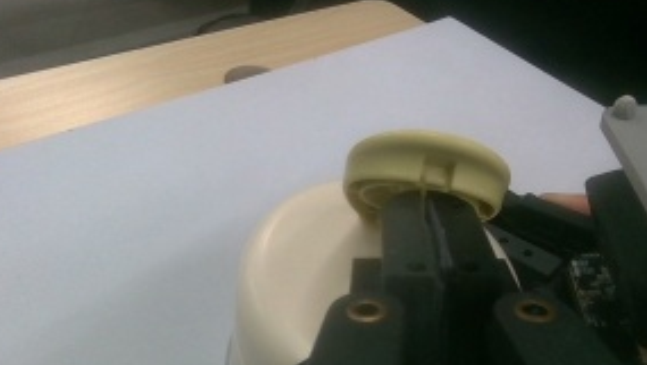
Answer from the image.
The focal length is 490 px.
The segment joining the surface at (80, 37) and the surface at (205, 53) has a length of 54.2 in.
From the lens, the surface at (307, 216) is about 4.9 in away.
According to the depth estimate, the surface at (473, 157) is 3.8 in from the camera.
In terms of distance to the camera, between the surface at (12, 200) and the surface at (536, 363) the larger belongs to the surface at (12, 200).
